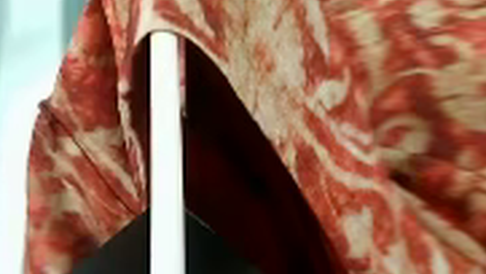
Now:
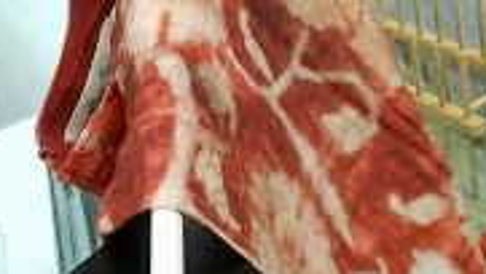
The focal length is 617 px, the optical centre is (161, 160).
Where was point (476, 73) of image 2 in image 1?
out of view
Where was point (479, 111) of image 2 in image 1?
out of view
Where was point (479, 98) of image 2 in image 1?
out of view
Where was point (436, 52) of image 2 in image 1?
out of view
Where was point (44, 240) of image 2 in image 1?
out of view
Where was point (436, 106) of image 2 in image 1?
out of view
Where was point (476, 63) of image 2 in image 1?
out of view
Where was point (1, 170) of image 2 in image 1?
out of view
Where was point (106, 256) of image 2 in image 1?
on the gripper
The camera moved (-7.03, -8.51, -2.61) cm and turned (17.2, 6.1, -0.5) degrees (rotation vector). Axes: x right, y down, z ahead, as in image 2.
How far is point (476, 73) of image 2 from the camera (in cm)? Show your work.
Same point in image 1: out of view, so can't triangulate
Depth ≈ 78.1 cm
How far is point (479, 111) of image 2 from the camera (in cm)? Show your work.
Same point in image 1: out of view, so can't triangulate
Depth ≈ 72.3 cm
